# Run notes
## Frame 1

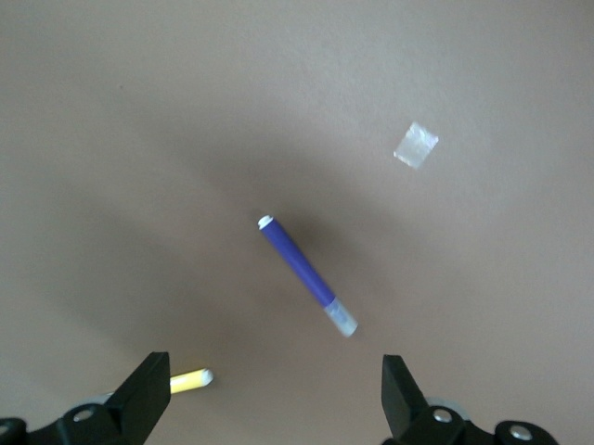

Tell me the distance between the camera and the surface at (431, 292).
Measured from the camera, the surface at (431, 292) is 0.320 meters away.

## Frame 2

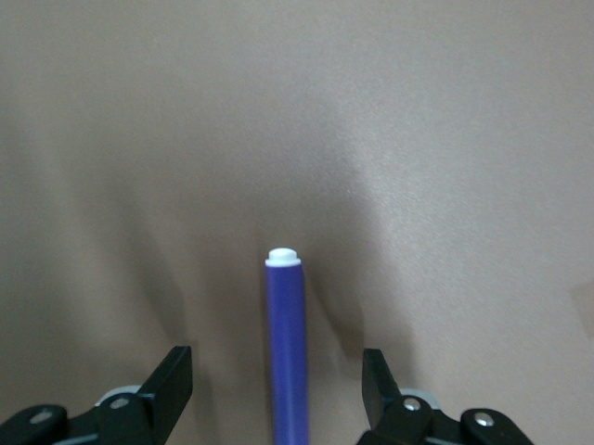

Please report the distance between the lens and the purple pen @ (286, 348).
In camera coordinates, the purple pen @ (286, 348) has a depth of 0.152 meters.

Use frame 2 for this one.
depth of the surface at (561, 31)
The distance from the camera to the surface at (561, 31) comes out to 0.142 meters.

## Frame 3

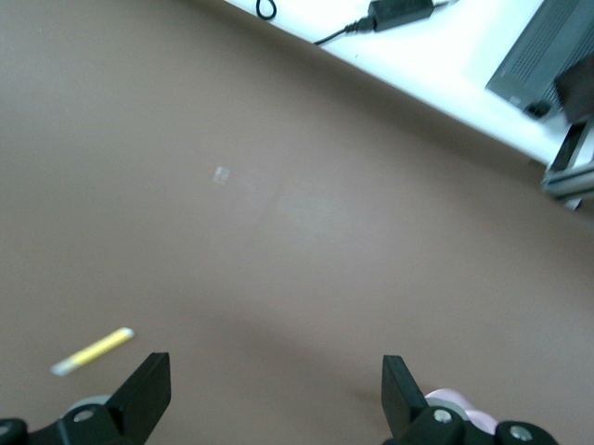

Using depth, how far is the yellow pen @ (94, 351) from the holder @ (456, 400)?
The distance separating the yellow pen @ (94, 351) and the holder @ (456, 400) is roughly 0.588 meters.

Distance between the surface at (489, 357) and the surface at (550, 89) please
The estimated distance from the surface at (550, 89) to the surface at (489, 357) is 0.442 meters.

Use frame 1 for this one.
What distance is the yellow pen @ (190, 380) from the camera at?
The scene depth at the yellow pen @ (190, 380) is 0.364 meters.

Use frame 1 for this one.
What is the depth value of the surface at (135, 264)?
From the lens, the surface at (135, 264) is about 0.347 meters away.

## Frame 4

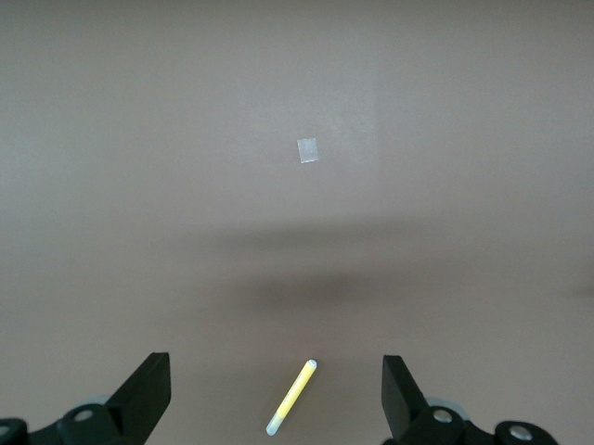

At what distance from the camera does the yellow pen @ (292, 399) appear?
From the viewpoint of this photo, the yellow pen @ (292, 399) is 0.517 meters away.

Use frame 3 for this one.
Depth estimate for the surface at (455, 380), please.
The depth of the surface at (455, 380) is 0.579 meters.

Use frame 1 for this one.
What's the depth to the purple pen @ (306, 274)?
From where the picture was taken, the purple pen @ (306, 274) is about 0.324 meters away.

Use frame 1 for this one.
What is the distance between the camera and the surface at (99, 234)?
Measured from the camera, the surface at (99, 234) is 0.342 meters away.

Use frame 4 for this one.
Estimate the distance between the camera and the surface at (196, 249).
The surface at (196, 249) sits 0.498 meters from the camera.

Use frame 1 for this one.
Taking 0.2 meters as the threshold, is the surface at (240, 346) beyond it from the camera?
Yes

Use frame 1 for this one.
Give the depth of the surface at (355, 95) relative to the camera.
The surface at (355, 95) lies at roughly 0.283 meters from the camera.

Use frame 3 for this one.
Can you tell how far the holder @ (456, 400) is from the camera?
The distance from the camera to the holder @ (456, 400) comes out to 0.569 meters.

